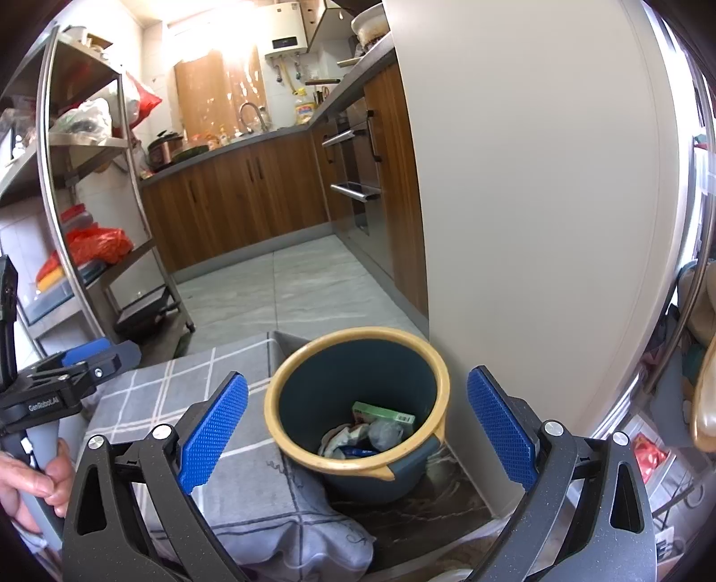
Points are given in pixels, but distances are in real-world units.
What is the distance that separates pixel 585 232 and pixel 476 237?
129 mm

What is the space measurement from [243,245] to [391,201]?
1.33 metres

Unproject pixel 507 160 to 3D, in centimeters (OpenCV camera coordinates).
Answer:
(12.0, -11.0, 18.0)

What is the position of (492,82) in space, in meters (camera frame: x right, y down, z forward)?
(0.108, -0.174, 0.154)

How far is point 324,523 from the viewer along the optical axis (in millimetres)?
246

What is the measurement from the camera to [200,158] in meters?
1.37

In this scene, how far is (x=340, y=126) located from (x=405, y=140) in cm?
54.1

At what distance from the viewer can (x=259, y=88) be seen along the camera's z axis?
170.3cm

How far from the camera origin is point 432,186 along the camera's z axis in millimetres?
312

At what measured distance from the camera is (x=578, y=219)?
0.14m

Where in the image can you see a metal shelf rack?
(85, 223)

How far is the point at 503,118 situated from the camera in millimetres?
164

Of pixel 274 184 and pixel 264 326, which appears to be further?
pixel 274 184

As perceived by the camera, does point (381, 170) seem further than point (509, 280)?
Yes

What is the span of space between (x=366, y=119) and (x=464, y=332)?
0.63 meters

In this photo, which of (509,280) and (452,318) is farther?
(452,318)

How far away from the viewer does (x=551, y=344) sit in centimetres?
19.0

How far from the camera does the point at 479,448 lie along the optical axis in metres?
0.36
